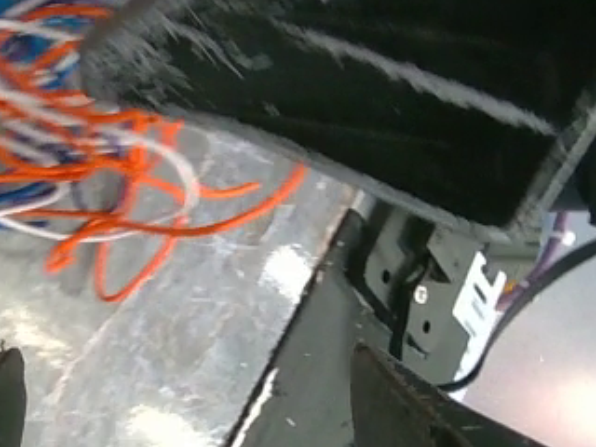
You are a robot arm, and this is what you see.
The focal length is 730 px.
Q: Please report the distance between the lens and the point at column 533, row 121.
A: about 108 millimetres
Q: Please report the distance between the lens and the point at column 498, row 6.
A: about 106 millimetres
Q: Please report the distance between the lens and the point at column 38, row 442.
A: about 207 millimetres
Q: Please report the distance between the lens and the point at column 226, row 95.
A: about 126 millimetres
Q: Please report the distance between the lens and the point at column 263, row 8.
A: about 112 millimetres
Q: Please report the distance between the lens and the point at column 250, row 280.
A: about 272 millimetres
